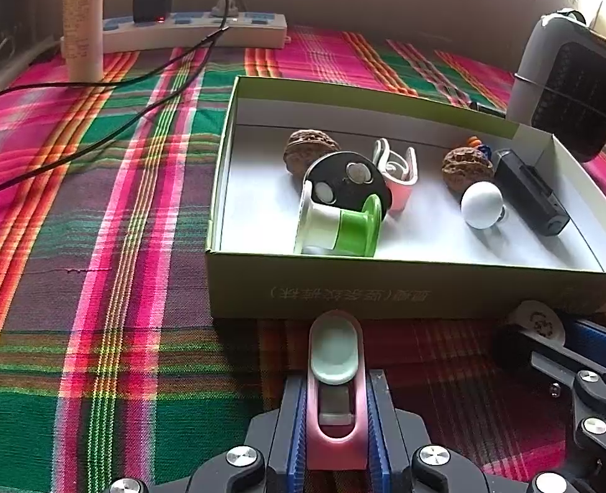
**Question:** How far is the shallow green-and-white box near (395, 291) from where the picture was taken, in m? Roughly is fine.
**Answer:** about 0.13 m

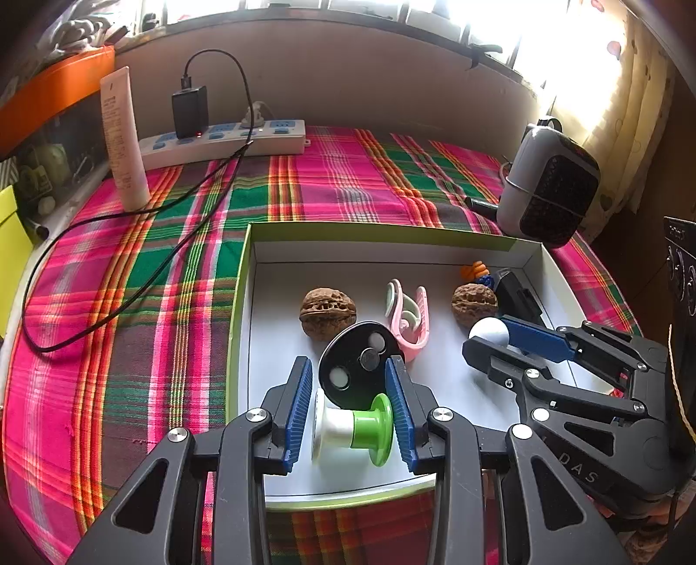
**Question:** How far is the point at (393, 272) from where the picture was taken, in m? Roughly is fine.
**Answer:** about 0.19 m

